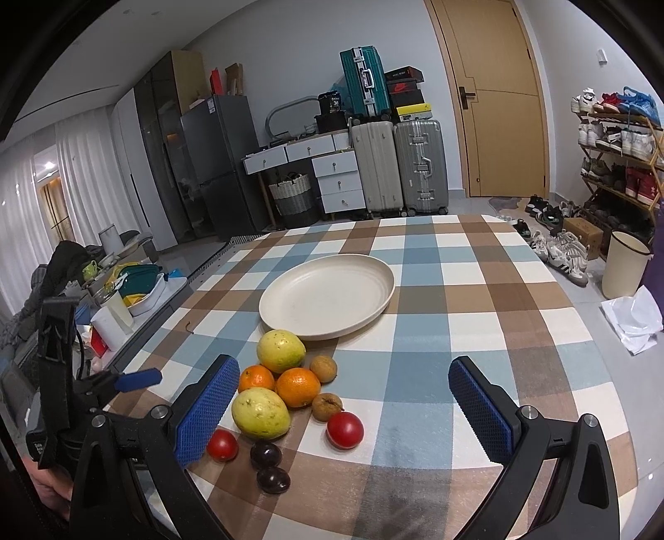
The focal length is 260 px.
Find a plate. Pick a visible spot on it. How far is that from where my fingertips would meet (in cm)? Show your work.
Where the fingertips would meet: pixel (346, 358), depth ≈ 12.9 cm
Plate: pixel (326, 297), depth ≈ 37.8 cm
Ahead = object depth − fingertip depth = 37.8 − 12.9 = 24.9 cm
Right of the fingertips ≈ -2.7 cm
Down from the fingertips ≈ -2.3 cm
Straight-line distance = √(ahead² + right² + down²) = √(24.9² + (-2.7)² + (-2.3)²) = 25.2 cm
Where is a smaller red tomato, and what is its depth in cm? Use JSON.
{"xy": [222, 447], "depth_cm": 17.5}
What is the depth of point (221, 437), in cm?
18.1
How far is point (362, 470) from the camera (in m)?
0.165
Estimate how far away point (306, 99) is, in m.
1.805
